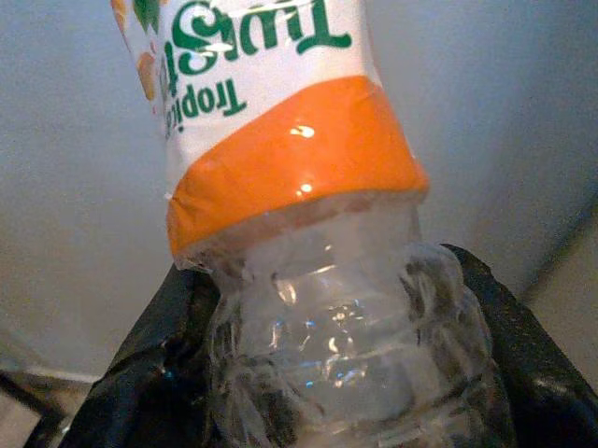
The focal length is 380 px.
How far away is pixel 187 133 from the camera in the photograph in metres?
0.067

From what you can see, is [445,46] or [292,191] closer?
[292,191]

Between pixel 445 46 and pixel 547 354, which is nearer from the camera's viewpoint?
pixel 547 354

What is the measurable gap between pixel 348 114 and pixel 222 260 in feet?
0.109

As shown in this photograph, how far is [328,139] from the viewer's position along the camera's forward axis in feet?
0.199

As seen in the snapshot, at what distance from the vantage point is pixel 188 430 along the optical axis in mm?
64

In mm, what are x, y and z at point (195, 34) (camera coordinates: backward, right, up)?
(-66, -18, 32)

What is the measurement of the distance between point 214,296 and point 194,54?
4.4 centimetres

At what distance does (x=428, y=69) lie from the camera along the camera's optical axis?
227mm

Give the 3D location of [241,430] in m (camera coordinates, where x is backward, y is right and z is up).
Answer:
(-0.062, -0.009, -0.034)

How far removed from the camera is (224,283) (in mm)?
70

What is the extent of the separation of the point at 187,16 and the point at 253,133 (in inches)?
0.98

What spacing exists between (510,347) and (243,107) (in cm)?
6.0

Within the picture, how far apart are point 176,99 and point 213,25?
0.014 metres

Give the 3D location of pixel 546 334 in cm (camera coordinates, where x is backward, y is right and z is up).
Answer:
(-6.7, 4.3, -2.0)

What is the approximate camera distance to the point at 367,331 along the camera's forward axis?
6.2cm

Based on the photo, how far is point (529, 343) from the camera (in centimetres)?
6.4

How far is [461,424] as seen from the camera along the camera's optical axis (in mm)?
61

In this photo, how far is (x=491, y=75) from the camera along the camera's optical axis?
225 millimetres

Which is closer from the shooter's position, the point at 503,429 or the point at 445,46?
the point at 503,429

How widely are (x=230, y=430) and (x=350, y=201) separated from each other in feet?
0.142
